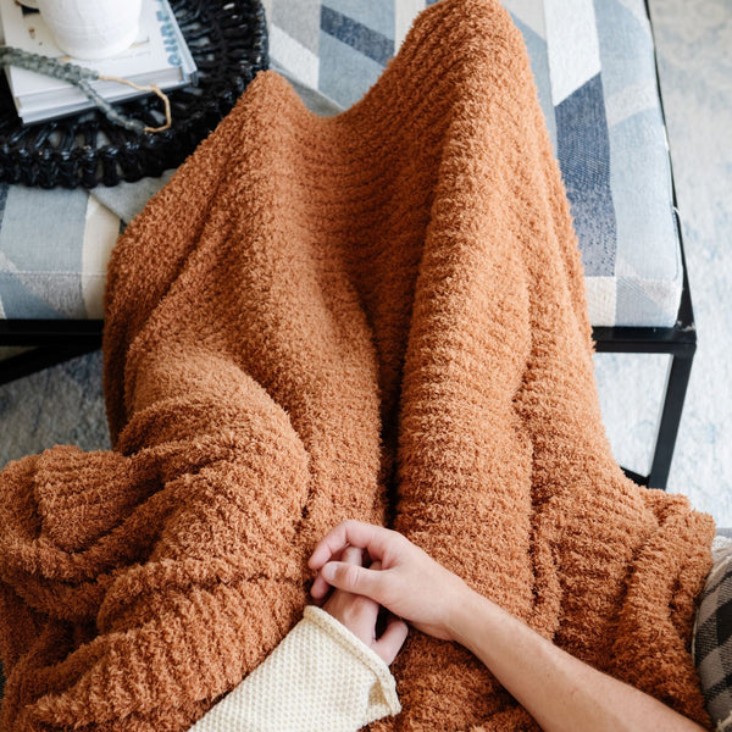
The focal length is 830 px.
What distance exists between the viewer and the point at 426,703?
2.21 ft

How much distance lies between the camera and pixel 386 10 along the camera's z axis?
1204 millimetres

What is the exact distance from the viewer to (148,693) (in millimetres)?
631

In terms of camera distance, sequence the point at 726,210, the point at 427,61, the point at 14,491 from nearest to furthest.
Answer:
the point at 14,491, the point at 427,61, the point at 726,210

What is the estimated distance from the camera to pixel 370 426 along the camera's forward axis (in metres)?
0.81

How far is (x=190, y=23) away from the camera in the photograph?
3.75 feet

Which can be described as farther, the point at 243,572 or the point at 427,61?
the point at 427,61

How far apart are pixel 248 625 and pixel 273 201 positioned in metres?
0.48

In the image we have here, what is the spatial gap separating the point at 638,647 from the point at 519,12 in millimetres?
886

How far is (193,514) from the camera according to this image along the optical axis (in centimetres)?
70

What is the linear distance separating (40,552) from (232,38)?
28.7 inches

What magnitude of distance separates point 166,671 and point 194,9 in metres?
0.90

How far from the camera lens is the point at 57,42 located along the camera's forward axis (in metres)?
1.03

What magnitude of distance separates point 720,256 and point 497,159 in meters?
0.80

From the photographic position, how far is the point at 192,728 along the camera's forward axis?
0.63 m

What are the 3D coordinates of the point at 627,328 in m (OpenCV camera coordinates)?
(0.32, -0.05, 1.03)

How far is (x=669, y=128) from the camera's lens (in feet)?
5.44

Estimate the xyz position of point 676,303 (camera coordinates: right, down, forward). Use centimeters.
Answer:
(37, -8, 100)

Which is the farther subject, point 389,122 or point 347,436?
point 389,122

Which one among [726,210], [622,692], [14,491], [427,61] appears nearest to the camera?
[622,692]

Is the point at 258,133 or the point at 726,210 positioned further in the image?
the point at 726,210

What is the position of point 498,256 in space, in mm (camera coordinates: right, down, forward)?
(137, -113, 860)

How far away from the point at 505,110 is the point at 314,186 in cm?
24
